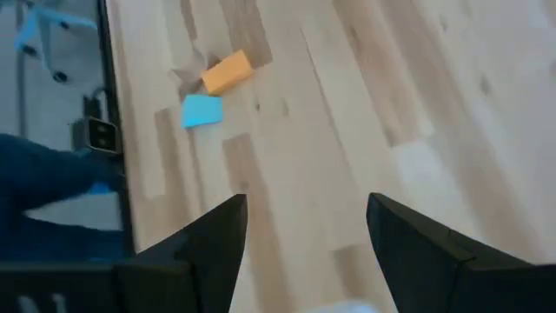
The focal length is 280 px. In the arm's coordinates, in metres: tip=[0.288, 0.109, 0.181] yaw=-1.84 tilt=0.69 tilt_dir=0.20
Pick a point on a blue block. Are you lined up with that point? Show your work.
Blue block: at (201, 110)
Spot straight below the gripper: (355, 220)
Error right in the picture: about -0.169 m
Error up in the picture: about 0.127 m
Picture right, in the arm's axes = (cos(yaw), sin(yaw)) = (cos(-1.84), sin(-1.84)) = (-0.266, -0.964)
Picture up, in the arm's axes = (-sin(yaw), cos(yaw)) = (0.964, -0.266)
Move = error right * picture right + error up * picture up = -0.169 * (-0.266, -0.964) + 0.127 * (0.964, -0.266) = (0.167, 0.129) m
New position = tip + move = (0.288, 0.109) + (0.167, 0.129) = (0.455, 0.238) m
Length of the move = sqrt(0.167^2 + 0.129^2) = 0.211 m
Lined up (within 0.02 m)? 0.211 >= 0.02, so no
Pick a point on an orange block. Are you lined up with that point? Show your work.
Orange block: at (228, 71)
Spot straight below the gripper: (355, 220)
Error right in the picture: about -0.137 m
Error up in the picture: about 0.174 m
Picture right, in the arm's axes = (cos(yaw), sin(yaw)) = (cos(-1.84), sin(-1.84)) = (-0.266, -0.964)
Picture up, in the arm's axes = (-sin(yaw), cos(yaw)) = (0.964, -0.266)
Move = error right * picture right + error up * picture up = -0.137 * (-0.266, -0.964) + 0.174 * (0.964, -0.266) = (0.204, 0.086) m
New position = tip + move = (0.288, 0.109) + (0.204, 0.086) = (0.492, 0.195) m
Length of the move = sqrt(0.204^2 + 0.086^2) = 0.221 m
Lined up (within 0.02 m)? 0.221 >= 0.02, so no
